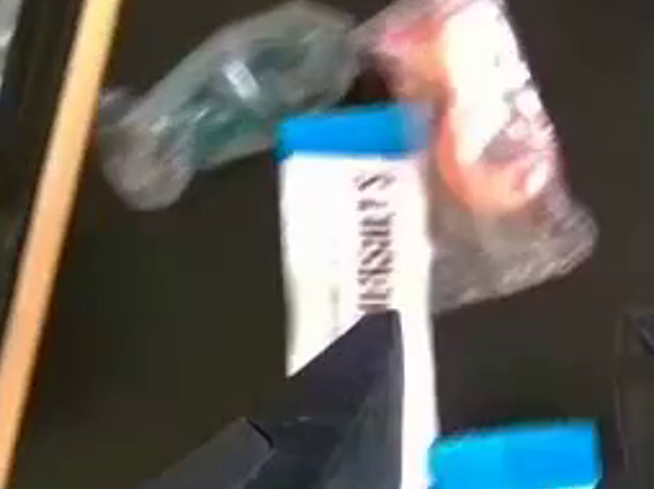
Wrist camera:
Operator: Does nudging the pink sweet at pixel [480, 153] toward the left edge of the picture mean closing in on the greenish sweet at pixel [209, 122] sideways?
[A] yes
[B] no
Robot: A
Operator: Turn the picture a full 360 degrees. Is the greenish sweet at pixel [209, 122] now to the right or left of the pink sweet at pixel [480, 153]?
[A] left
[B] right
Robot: A
